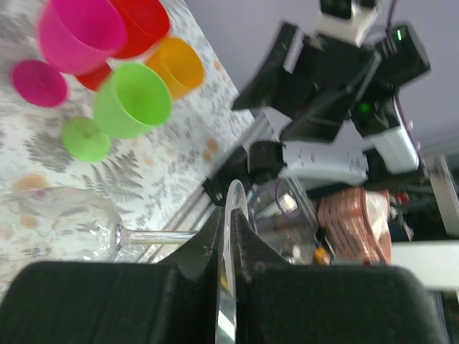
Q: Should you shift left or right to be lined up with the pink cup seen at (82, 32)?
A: left
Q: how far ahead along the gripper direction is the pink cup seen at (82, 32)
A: 28.7 cm
